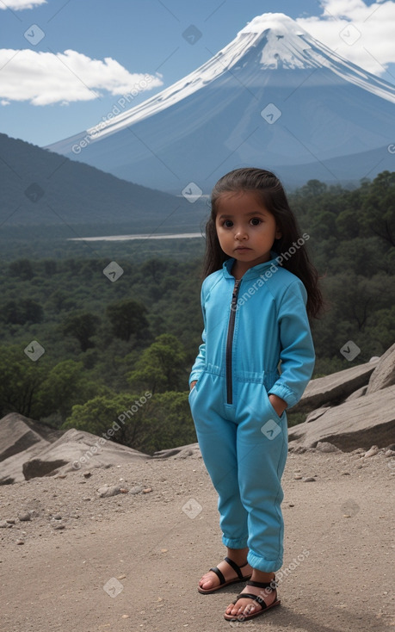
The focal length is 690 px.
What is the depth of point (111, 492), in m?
4.887
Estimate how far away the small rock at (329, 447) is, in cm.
545.3
